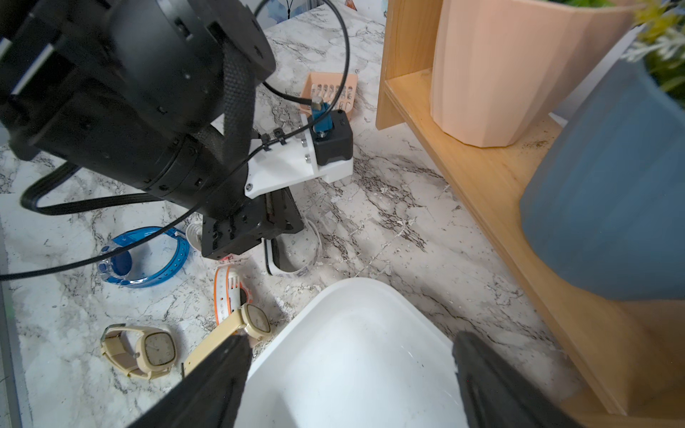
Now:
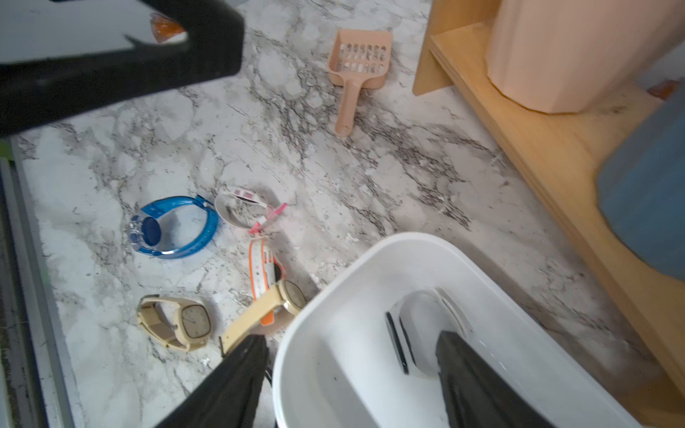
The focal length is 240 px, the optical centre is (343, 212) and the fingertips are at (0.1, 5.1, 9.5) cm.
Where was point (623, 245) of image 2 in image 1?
[542, 262]
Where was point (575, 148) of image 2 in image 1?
[504, 177]
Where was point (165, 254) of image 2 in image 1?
[134, 283]
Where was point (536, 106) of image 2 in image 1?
[470, 141]
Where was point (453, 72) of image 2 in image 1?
[403, 111]
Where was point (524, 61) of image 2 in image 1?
[453, 105]
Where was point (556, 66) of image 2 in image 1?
[475, 109]
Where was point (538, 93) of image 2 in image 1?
[469, 131]
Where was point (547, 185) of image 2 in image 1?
[480, 211]
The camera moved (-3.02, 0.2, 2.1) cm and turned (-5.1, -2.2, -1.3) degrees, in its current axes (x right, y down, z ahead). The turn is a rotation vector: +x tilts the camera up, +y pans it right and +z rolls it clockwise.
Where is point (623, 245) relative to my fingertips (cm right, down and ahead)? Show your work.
Match in image 1: (542, 262)
Lens distortion: small
With the camera's turn undone = (542, 262) rotated by (5.1, 2.2, 1.3) degrees = (554, 246)
Shift in x = 554 - 623 = -69 px
Pixels from centre = 554 - 343 = 211 px
Depth = (focal length * move right - pixels from centre * move ahead) / shift = (240 * (-3.02) - 211 * 2.1) / (-69) = (-724.8 - 443.1) / (-69) = -1167.9 / (-69) = 16.9 cm
Right of the camera ≈ 19.8 cm
Down from the camera ≈ 2.2 cm
From the fingertips = (right, down, depth) - fingertips = (19.8, 2.2, 16.9) - (0.1, 5.1, 9.5) = (19.7, -2.9, 7.4) cm
Between the fingers? no
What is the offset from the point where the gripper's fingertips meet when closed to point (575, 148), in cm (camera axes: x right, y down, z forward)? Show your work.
Match in image 1: (504, 177)
Lens distortion: small
With the camera's turn undone = (504, 177) rotated by (5.1, 2.2, 1.3) degrees = (522, 158)
Shift in x = 522 - 575 = -53 px
Pixels from centre = 522 - 343 = 179 px
Depth = (focal length * move right - pixels from centre * move ahead) / shift = (240 * (-3.02) - 179 * 2.1) / (-53) = (-724.8 - 375.9) / (-53) = -1100.7 / (-53) = 20.8 cm
Right of the camera ≈ 20.1 cm
Down from the camera ≈ -5.2 cm
From the fingertips = (right, down, depth) - fingertips = (20.1, -5.2, 20.8) - (0.1, 5.1, 9.5) = (20.0, -10.3, 11.3) cm
Between the fingers? no
